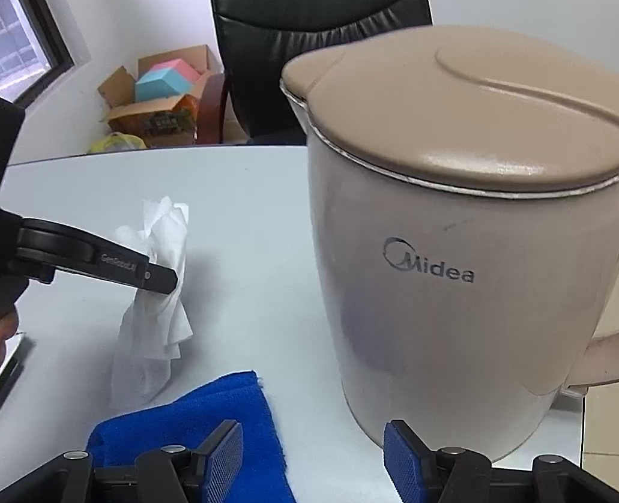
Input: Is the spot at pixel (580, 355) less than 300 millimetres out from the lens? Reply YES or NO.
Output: YES
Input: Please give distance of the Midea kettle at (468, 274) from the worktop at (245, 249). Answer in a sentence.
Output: distance from the Midea kettle at (468, 274) to the worktop at (245, 249) is roughly 319 millimetres
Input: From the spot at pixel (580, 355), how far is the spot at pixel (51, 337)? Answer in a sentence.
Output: The spot at pixel (580, 355) and the spot at pixel (51, 337) sit about 457 millimetres from each other.
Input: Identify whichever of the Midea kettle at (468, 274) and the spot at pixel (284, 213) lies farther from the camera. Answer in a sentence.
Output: Of the Midea kettle at (468, 274) and the spot at pixel (284, 213), the more remote from the camera is the spot at pixel (284, 213).
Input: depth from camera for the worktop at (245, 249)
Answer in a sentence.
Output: The worktop at (245, 249) appears at a camera distance of 432 millimetres.
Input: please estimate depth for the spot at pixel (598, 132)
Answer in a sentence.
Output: The distance from the camera to the spot at pixel (598, 132) comes out to 114 millimetres.
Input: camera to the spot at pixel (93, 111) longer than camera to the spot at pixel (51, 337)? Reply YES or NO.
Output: YES
